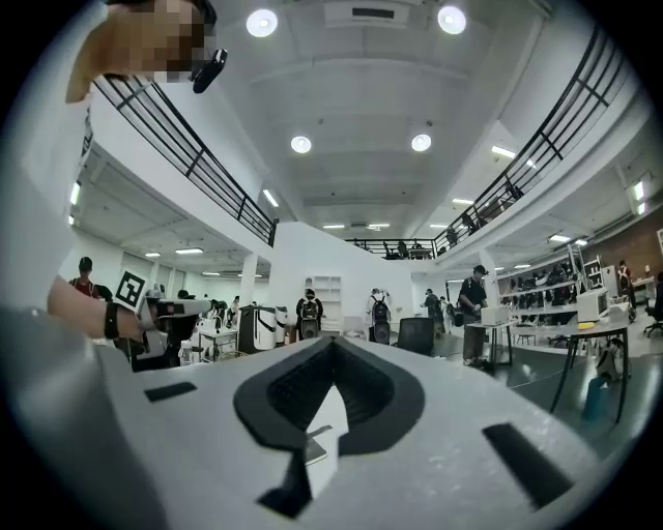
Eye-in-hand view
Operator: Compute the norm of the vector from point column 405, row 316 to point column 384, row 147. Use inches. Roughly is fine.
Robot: around 213 in
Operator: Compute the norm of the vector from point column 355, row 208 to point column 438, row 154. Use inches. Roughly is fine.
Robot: around 177 in
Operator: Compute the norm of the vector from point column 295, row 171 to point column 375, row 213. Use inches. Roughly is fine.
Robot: around 184 in
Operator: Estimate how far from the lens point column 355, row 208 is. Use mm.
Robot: around 7822 mm
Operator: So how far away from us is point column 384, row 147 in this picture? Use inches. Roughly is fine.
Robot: around 178 in
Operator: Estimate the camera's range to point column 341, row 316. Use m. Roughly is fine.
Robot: around 3.87 m
